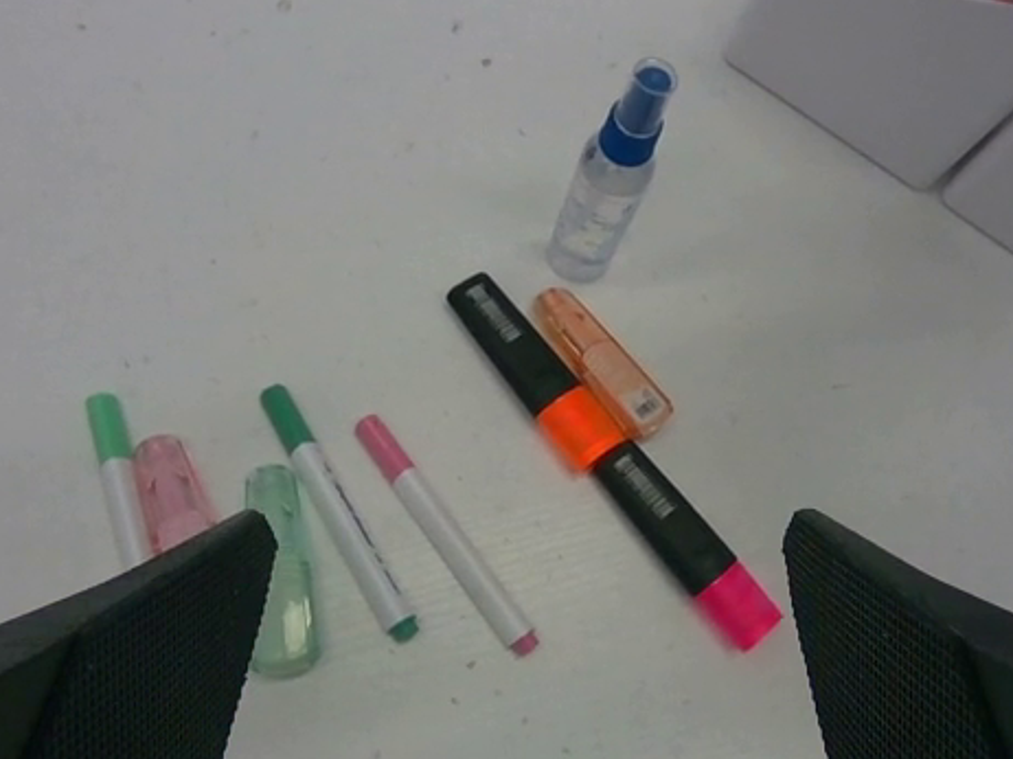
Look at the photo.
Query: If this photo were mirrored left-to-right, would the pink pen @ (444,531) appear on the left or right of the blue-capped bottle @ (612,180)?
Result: Right
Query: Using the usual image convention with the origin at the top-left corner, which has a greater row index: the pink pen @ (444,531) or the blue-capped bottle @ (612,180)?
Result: The pink pen
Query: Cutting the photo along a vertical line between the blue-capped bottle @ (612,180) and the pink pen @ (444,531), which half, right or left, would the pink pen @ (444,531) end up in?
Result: Left
